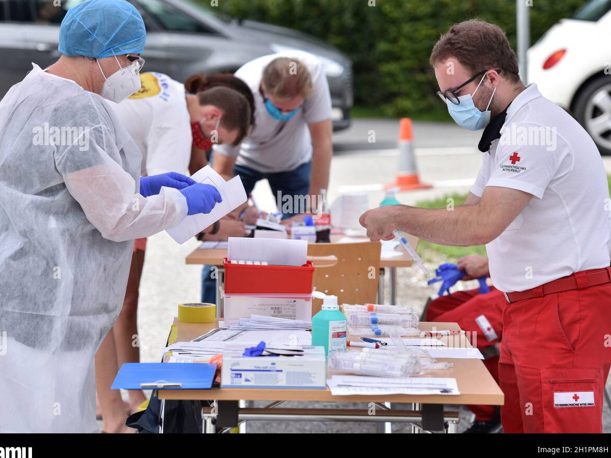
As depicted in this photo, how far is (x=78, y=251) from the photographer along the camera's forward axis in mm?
2677

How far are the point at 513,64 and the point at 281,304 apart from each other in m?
1.10

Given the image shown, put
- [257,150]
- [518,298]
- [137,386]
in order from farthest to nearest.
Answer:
[257,150]
[518,298]
[137,386]

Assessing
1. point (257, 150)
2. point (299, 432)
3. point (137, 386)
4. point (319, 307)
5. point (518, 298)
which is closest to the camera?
point (137, 386)

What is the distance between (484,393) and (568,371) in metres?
0.48

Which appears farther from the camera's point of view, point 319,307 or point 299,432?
point 299,432

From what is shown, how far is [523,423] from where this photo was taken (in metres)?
2.95

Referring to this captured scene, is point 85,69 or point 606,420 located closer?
point 85,69

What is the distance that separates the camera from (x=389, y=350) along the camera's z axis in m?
2.74

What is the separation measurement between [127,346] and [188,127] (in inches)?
44.8

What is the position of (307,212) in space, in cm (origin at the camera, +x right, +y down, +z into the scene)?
(1, -9, 518)

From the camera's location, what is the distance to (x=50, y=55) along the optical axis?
28.6ft

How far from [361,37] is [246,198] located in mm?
13718

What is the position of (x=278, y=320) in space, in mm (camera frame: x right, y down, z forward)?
(-90, 308, 3013)

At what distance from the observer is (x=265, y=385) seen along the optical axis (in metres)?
2.47

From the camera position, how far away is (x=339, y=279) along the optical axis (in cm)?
392

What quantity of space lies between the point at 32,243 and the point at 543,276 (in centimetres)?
156

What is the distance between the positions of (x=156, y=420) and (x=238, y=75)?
2.84m

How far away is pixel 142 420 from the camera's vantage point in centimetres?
282

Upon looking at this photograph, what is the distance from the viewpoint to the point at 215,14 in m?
9.98

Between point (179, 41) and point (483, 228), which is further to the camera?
point (179, 41)

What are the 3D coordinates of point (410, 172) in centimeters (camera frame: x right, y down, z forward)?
(109, -59, 933)

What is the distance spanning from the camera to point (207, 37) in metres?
9.52
